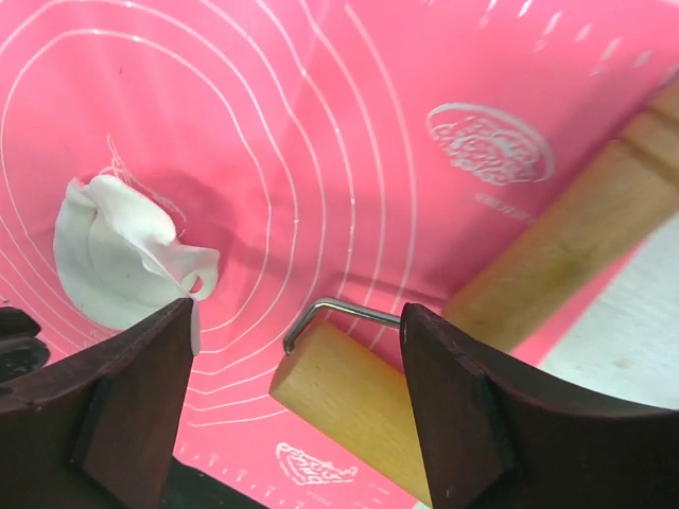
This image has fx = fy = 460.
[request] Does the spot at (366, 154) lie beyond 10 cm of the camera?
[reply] Yes
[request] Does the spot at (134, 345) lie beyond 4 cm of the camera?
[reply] Yes
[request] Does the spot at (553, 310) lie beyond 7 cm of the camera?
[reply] Yes
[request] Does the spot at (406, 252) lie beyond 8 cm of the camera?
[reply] Yes
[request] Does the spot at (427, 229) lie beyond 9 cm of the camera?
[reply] Yes
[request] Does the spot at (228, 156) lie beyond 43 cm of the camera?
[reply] No
